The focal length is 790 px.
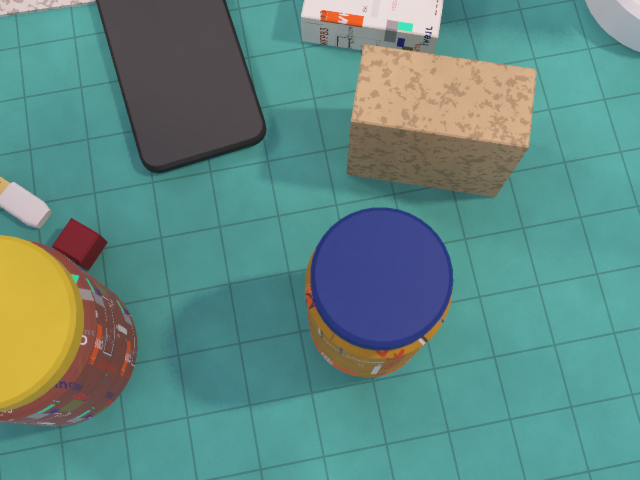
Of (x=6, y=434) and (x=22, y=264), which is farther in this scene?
(x=6, y=434)

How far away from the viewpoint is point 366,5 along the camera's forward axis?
0.442 m

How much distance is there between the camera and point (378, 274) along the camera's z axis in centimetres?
31.5

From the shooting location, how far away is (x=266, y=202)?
0.443 m

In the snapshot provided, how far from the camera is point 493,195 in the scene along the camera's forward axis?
440 mm

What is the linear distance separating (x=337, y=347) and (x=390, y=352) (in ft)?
0.076

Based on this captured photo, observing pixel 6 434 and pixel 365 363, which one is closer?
pixel 365 363

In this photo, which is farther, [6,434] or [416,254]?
[6,434]

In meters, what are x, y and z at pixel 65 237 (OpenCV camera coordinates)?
(-0.135, -0.001, 0.419)

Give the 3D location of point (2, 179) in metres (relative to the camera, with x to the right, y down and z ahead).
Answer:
(-0.176, -0.034, 0.440)

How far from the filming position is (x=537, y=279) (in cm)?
43.1

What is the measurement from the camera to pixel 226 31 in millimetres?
458

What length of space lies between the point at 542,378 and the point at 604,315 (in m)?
0.049

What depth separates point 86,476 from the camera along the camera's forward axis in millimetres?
406

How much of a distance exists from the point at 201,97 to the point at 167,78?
2.3 centimetres

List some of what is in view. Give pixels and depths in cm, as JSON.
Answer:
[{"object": "box", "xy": [439, 120], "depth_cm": 37.3}]

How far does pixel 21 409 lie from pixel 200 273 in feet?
0.427

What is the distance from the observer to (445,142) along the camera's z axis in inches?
14.94
